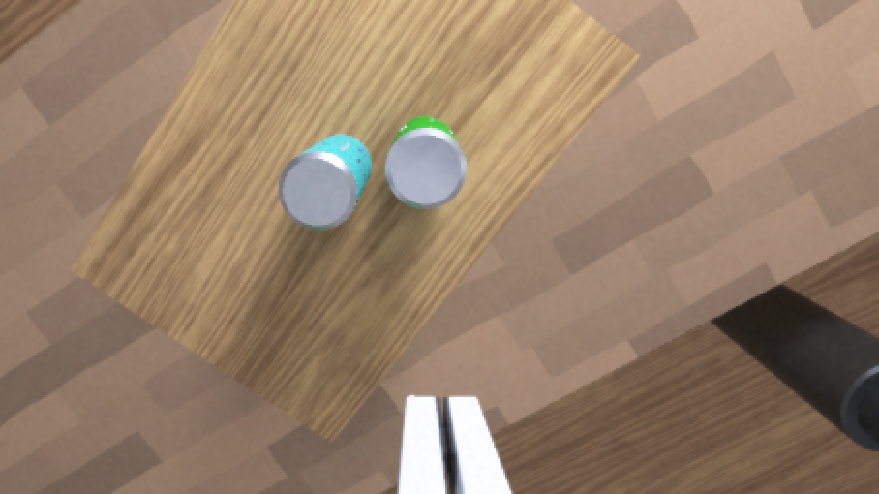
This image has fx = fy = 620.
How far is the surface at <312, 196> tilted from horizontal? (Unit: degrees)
0 degrees
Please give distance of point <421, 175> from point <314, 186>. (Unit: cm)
7.0 centimetres
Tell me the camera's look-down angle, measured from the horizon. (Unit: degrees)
75 degrees
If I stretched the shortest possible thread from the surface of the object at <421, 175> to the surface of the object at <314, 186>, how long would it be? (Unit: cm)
2.0 centimetres
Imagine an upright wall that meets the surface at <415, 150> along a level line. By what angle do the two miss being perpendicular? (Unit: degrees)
1 degree
